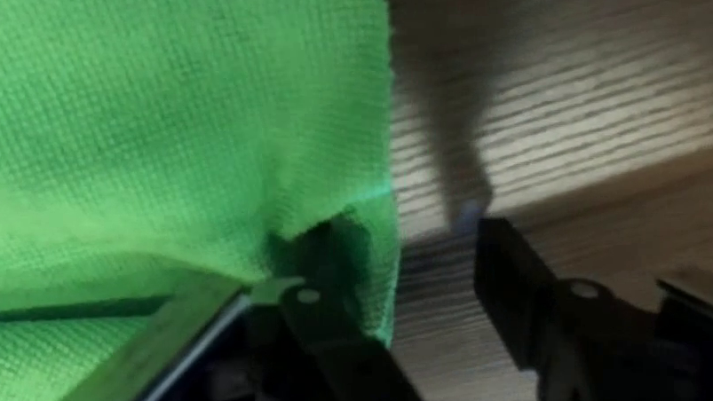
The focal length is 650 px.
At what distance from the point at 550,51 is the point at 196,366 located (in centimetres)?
9.8

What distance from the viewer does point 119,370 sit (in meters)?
0.10

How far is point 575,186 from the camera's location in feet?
0.55

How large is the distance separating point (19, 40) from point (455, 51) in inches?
3.40

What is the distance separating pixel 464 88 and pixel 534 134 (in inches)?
0.88

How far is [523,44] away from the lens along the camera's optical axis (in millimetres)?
142

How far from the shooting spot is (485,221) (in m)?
0.17

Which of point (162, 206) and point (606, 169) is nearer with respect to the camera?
point (162, 206)

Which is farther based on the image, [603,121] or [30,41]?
[603,121]

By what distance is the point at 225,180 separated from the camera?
14.0 centimetres

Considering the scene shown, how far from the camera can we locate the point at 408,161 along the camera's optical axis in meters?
0.16

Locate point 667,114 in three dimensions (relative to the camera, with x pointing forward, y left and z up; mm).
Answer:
(157, -72, 20)

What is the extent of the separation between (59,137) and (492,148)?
0.10 meters

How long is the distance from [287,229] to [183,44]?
0.164 ft

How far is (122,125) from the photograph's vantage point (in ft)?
0.42

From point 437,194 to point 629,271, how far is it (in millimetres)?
66

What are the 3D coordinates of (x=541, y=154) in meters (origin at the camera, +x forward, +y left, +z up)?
(0.161, -0.044, 0.011)

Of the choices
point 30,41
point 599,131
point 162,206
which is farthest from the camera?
point 599,131

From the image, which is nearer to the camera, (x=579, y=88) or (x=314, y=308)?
(x=314, y=308)

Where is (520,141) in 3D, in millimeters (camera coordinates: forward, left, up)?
(158, -39, 14)

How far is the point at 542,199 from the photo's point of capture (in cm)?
17.0

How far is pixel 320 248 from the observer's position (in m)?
0.15

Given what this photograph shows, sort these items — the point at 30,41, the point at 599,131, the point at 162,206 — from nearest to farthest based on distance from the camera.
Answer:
the point at 30,41 < the point at 162,206 < the point at 599,131
